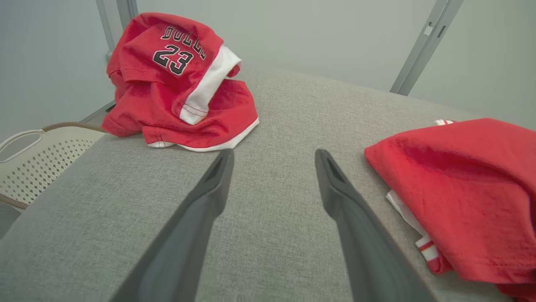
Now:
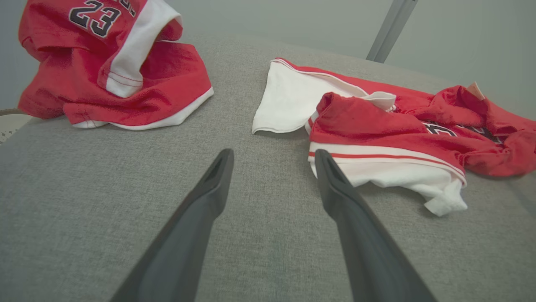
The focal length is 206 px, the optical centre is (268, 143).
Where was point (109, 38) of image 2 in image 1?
[183, 76]
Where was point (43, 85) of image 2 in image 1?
[126, 110]
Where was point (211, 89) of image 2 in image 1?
[257, 119]
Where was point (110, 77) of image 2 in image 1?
[184, 108]
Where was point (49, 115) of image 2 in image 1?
[125, 134]
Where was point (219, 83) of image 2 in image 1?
[262, 113]
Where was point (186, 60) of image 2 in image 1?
[238, 94]
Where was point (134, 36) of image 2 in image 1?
[208, 78]
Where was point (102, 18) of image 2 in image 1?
[179, 60]
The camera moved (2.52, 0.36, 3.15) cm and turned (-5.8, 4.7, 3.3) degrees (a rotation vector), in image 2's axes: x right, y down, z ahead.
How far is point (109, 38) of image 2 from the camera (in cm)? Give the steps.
In image 1: (183, 76)
Lens distortion: too large to triangulate
Depth: about 17.7 cm
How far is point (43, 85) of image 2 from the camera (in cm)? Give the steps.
In image 1: (126, 110)
Lens distortion: too large to triangulate
Depth: about 16.9 cm
